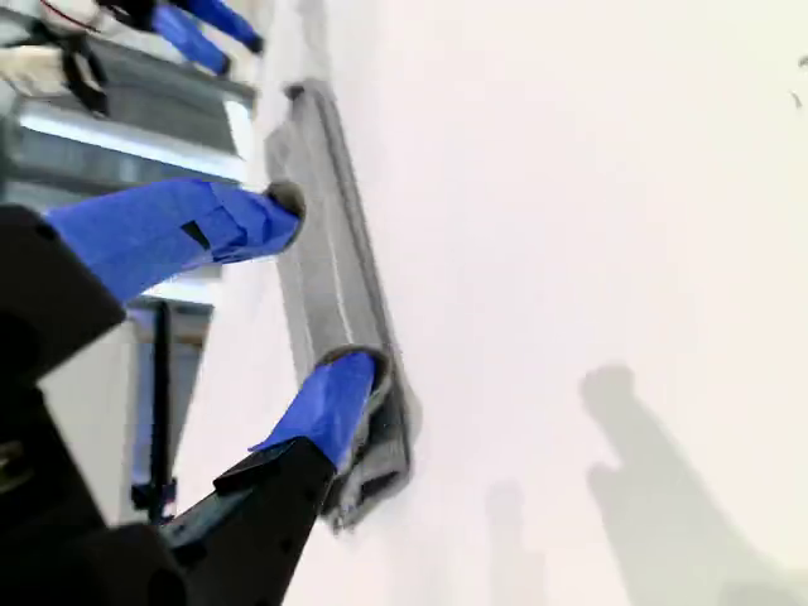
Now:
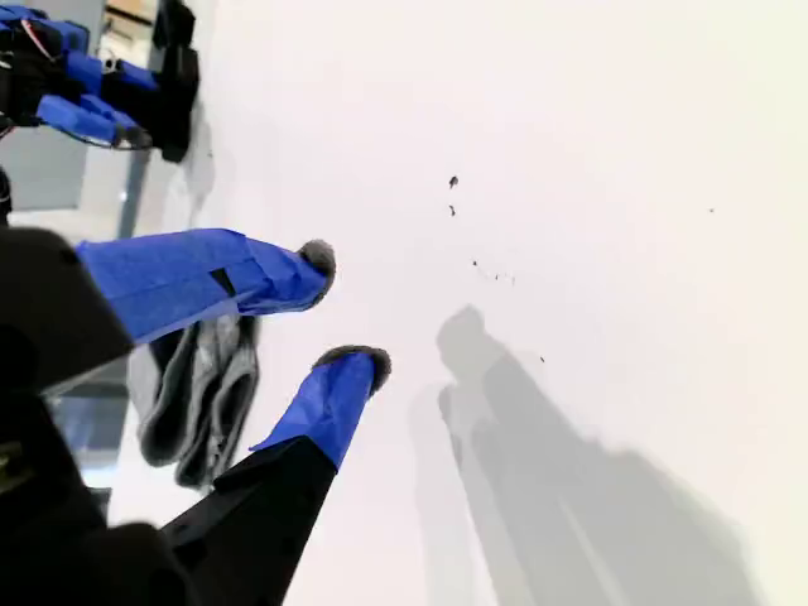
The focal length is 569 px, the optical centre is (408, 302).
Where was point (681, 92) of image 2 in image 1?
out of view
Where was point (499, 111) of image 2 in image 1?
out of view
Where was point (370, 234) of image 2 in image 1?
[637, 117]
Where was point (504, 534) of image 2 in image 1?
out of view
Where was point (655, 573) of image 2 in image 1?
out of view
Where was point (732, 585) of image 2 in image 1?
out of view
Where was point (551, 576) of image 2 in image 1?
out of view
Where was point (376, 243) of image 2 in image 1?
[647, 129]
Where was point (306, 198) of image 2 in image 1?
[523, 56]
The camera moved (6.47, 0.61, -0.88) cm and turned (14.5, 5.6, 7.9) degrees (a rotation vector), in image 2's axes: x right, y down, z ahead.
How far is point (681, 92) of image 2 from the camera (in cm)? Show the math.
Same point in image 1: out of view, so can't triangulate
Depth ≈ 11.0 cm
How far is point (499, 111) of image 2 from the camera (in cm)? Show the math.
Same point in image 1: out of view, so can't triangulate
Depth ≈ 15.8 cm
